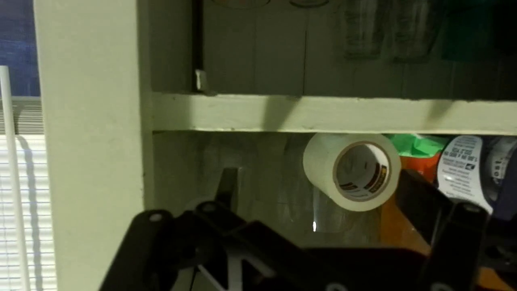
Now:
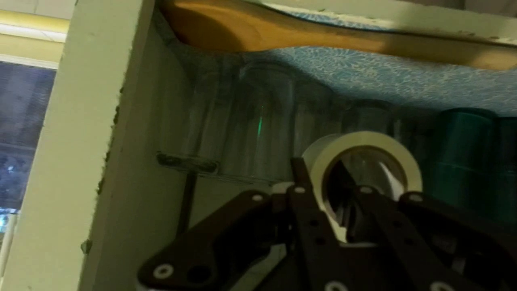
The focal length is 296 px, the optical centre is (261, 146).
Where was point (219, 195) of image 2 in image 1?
[233, 26]
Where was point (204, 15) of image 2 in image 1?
out of view
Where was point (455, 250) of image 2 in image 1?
on the gripper
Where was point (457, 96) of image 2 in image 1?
out of view
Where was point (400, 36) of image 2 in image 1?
out of view
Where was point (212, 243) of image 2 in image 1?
on the gripper
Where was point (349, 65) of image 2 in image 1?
out of view
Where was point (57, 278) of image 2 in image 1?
out of view
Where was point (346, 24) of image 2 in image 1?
out of view
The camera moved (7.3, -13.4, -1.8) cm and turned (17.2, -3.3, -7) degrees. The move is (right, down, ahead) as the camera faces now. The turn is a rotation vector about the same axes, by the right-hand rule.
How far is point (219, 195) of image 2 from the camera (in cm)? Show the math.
Match in image 1: (233, 26)
Lens distortion: small
With the camera's turn undone = (233, 26) rotated by (-17.2, 3.3, 7) degrees = (260, 120)
Shift in y = 120 - 195 = -75 px
Pixels from centre = 120 - 146 = -26 px
Depth = (focal length * move down - pixels from centre * move ahead) / shift = (296 * (-13.4) - (-26) * (-1.8)) / (-75) = (-3966.4 - 46.8) / (-75) = -4013.2 / (-75) = 53.5 cm
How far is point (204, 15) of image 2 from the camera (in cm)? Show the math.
Match in image 1: out of view, so can't triangulate
Depth: about 24.7 cm
